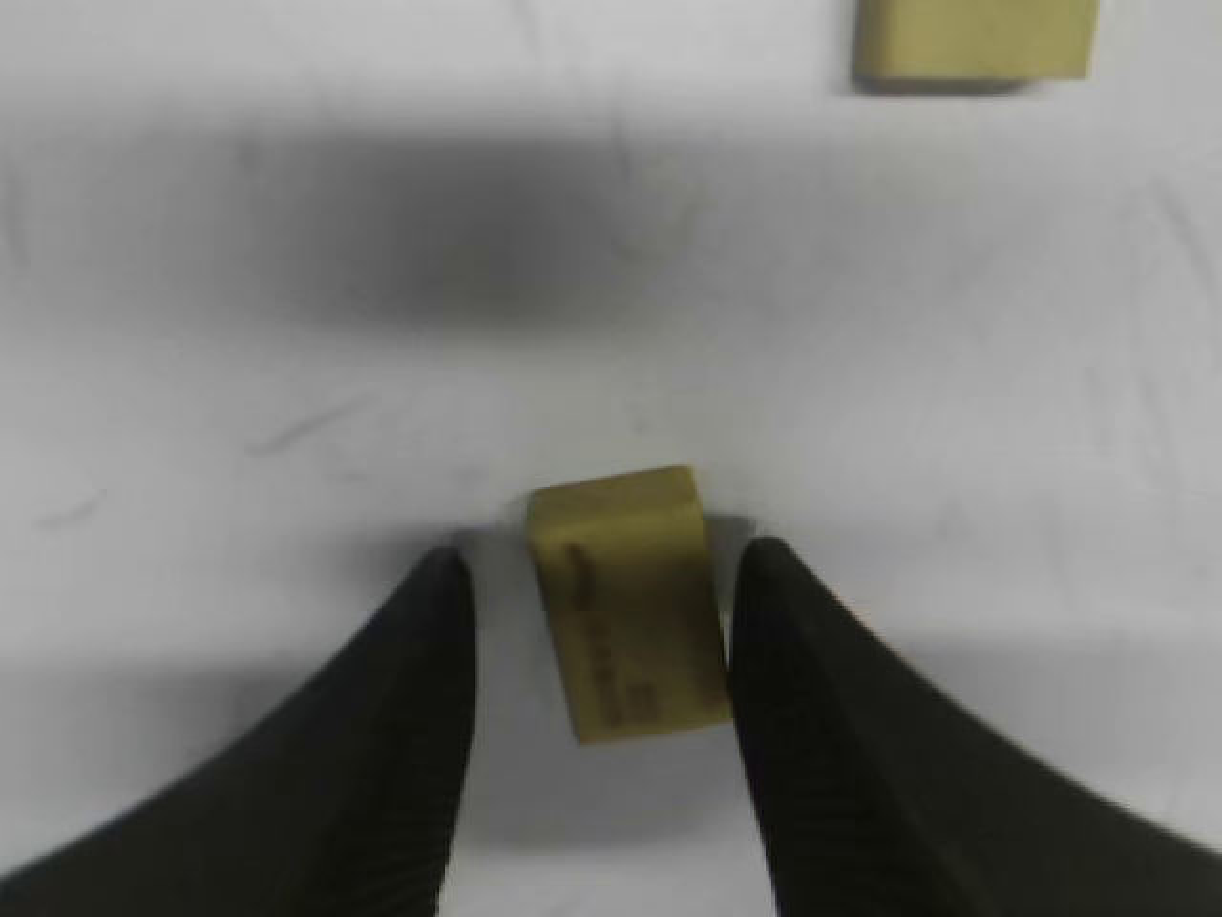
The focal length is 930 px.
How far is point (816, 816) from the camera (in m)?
0.09
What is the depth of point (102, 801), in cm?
13.5
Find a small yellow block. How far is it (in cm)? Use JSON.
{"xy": [617, 543], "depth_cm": 10.9}
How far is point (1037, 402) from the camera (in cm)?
11.3
